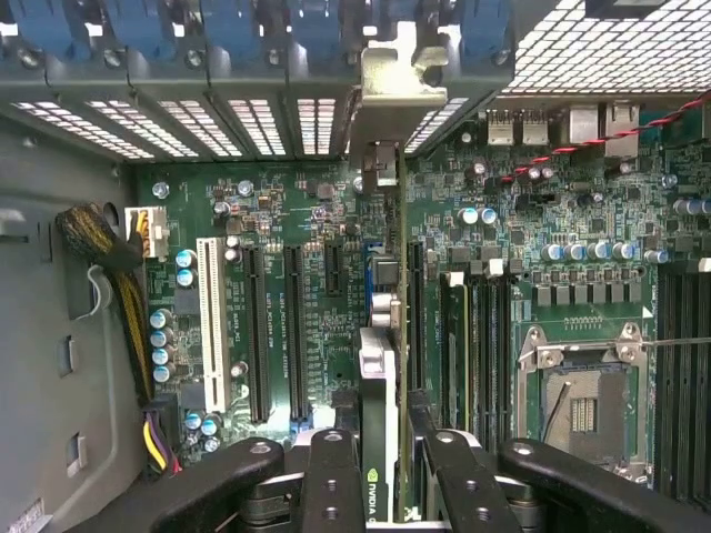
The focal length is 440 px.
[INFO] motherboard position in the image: (289,221)
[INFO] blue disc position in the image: Not visible
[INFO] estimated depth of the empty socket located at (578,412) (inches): 9.5
